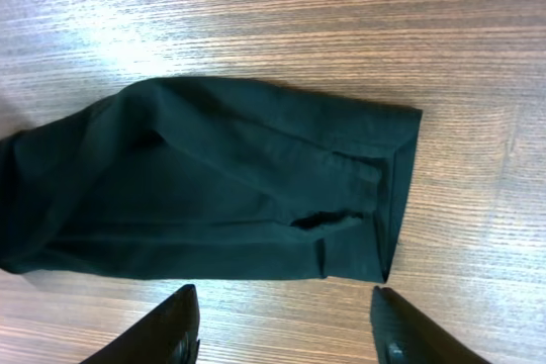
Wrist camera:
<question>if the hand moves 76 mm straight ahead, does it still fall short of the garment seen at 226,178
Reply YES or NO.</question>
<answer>YES</answer>
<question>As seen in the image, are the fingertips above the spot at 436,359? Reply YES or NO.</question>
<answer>YES</answer>
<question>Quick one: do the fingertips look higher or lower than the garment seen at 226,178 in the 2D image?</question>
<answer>lower</answer>
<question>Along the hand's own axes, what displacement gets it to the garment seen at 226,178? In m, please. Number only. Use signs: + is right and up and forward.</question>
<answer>[-0.047, -0.025, 0.142]</answer>
